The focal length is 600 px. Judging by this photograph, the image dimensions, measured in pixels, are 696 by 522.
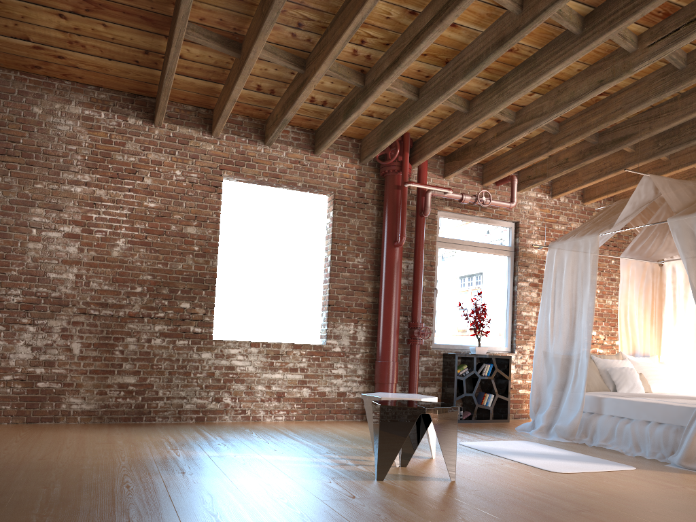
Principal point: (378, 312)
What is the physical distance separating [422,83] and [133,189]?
10.2 feet

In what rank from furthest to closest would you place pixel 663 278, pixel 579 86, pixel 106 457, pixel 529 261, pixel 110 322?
pixel 529 261
pixel 663 278
pixel 110 322
pixel 579 86
pixel 106 457

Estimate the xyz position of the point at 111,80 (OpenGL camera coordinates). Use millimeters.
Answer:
(-2634, 2291, -5913)

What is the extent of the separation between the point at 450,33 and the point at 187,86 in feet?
8.91

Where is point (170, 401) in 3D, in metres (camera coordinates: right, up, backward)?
(-2.15, -0.92, -6.24)

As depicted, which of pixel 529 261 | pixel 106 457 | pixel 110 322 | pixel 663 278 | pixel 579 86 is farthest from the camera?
pixel 529 261

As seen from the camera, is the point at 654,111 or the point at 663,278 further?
the point at 663,278

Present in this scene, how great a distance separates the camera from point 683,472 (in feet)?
15.2

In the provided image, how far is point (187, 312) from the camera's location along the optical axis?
20.8ft

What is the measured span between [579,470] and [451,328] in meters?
3.48

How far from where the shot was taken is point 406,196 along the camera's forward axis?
22.8 ft

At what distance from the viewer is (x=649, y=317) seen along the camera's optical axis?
7422 millimetres

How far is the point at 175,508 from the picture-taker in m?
3.03

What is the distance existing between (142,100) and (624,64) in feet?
15.4

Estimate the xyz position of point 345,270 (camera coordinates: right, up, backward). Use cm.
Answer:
(-38, 50, -711)

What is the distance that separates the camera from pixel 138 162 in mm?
6204

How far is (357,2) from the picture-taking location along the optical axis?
4.34 meters

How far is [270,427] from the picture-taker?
243 inches

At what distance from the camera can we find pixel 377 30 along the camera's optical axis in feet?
16.3

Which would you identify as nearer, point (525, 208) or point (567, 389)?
point (567, 389)

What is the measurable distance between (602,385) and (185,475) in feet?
15.1

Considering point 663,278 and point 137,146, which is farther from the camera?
point 663,278

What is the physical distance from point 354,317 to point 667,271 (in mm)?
3924
